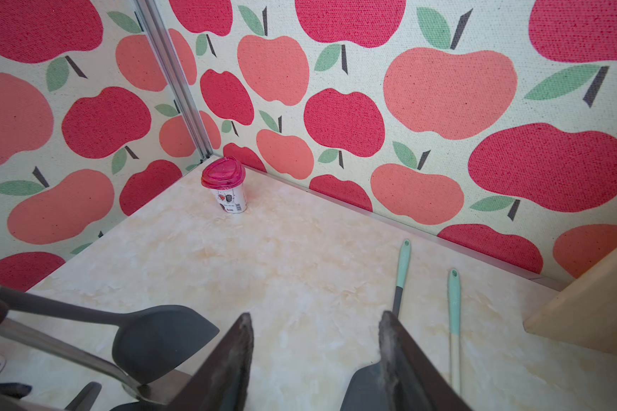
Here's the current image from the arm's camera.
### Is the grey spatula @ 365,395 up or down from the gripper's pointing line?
Down

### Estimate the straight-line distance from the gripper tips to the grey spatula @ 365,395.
Approximately 0.333 m

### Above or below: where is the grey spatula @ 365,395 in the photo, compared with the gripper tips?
Below

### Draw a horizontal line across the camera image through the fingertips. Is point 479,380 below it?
Yes

